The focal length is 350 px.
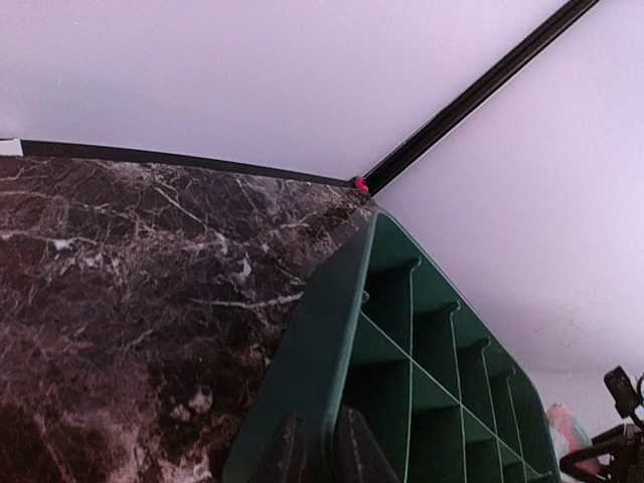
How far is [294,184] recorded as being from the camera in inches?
15.42

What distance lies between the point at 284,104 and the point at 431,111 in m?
0.32

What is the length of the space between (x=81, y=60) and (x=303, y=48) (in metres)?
0.18

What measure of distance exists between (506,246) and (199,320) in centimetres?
53.2

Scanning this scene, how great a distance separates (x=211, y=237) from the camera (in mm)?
241

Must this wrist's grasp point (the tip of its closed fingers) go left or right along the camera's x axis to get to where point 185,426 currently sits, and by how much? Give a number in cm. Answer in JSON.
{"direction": "left", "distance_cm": 6.4}

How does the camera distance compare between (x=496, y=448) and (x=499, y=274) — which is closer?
(x=496, y=448)

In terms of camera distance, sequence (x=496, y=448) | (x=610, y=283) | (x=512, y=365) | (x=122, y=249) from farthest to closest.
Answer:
(x=610, y=283), (x=512, y=365), (x=496, y=448), (x=122, y=249)

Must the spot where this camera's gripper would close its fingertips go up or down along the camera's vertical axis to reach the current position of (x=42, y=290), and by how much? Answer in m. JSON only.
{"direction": "up", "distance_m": 0.029}

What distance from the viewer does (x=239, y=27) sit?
8.52 inches

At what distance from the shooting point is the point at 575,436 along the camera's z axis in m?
0.26

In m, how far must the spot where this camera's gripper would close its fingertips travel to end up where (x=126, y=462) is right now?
0.10

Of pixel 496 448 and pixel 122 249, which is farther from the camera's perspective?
pixel 496 448

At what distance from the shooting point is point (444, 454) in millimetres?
179

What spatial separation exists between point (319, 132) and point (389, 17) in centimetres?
16.8

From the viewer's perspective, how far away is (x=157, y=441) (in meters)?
0.13

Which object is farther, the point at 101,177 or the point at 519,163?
the point at 519,163

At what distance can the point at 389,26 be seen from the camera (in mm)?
297

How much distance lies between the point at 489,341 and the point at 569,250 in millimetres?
335

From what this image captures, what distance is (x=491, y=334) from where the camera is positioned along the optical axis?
0.956ft

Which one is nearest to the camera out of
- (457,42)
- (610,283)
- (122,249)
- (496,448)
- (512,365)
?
(122,249)

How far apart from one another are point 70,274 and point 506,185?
0.61m

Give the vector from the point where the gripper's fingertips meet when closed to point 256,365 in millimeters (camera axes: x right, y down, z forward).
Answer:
(-37, 23, 109)

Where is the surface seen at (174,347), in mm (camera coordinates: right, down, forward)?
(-74, 55, 168)

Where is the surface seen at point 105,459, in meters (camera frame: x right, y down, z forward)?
(-0.087, 0.090, 0.106)

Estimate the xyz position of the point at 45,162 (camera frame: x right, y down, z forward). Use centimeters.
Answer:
(-16.5, -5.0, 16.5)

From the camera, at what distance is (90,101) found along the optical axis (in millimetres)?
192
